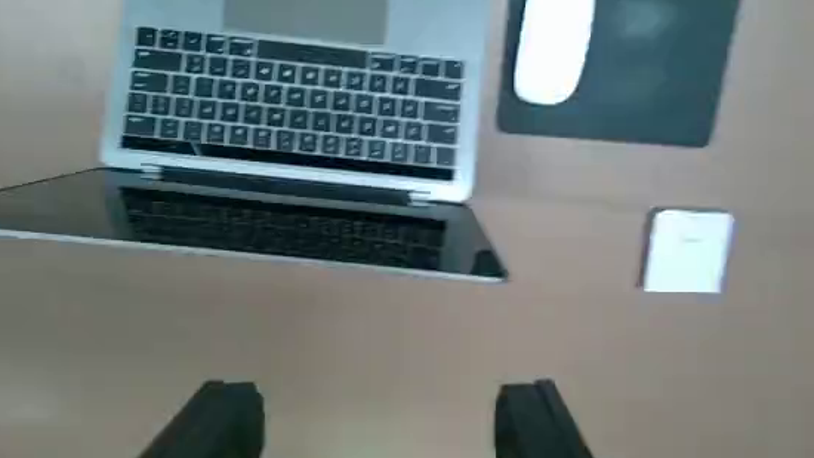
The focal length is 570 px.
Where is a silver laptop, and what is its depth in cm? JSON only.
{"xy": [293, 77], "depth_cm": 47.4}
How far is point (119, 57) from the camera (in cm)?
47.2
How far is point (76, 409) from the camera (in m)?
0.647
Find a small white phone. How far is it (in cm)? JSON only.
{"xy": [687, 249], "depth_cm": 56.3}
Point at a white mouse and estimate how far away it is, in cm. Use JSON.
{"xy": [549, 36], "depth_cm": 49.8}
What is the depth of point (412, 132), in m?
0.474
